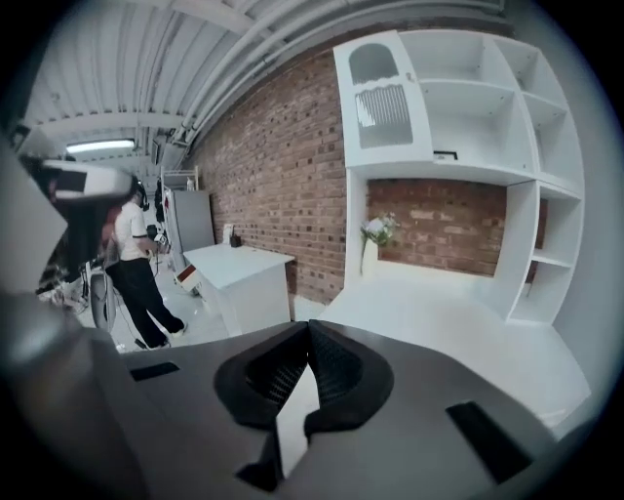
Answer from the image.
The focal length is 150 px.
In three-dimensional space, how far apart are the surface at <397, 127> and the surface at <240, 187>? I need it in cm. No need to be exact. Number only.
143
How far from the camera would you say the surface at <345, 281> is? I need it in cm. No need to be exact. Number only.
61
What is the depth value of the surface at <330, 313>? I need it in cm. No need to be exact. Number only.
47
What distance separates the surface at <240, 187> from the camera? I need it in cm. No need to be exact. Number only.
136
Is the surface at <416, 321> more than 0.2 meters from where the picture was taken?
yes
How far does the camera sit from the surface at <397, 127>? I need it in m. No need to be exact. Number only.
0.35
